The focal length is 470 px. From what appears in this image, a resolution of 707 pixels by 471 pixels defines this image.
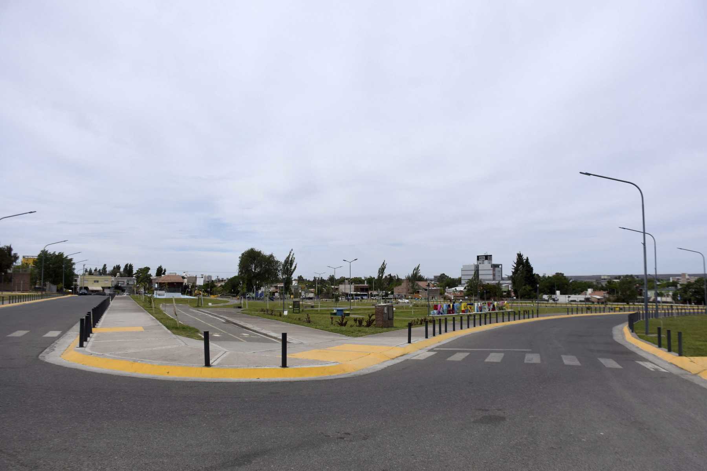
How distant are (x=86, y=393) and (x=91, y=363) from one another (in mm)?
3932

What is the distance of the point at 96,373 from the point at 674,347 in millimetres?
21421

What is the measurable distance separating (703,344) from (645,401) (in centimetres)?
1469

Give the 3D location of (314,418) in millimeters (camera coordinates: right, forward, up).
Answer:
(-616, 7266, -2860)

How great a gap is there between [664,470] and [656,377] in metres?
8.49

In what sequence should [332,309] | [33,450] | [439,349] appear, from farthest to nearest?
1. [332,309]
2. [439,349]
3. [33,450]

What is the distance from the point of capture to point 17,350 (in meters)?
13.7

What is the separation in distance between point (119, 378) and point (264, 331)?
14708mm

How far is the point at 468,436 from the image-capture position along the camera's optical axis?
649cm

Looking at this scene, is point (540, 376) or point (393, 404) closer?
point (393, 404)

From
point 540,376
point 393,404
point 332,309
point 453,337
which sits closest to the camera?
point 393,404

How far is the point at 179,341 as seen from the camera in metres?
16.5

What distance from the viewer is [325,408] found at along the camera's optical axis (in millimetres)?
7984

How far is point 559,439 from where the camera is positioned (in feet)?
21.1

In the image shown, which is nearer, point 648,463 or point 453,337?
point 648,463

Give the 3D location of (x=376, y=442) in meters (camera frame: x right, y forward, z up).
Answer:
(0.30, 6.14, -2.73)

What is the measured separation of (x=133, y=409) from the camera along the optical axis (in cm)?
744

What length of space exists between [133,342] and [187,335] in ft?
10.8

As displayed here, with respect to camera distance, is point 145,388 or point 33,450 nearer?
point 33,450

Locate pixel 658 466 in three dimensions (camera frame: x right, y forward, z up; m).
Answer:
(3.60, 5.50, -2.73)

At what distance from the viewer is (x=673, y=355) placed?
16.6m

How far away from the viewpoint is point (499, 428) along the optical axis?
274 inches

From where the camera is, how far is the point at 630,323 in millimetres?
29938
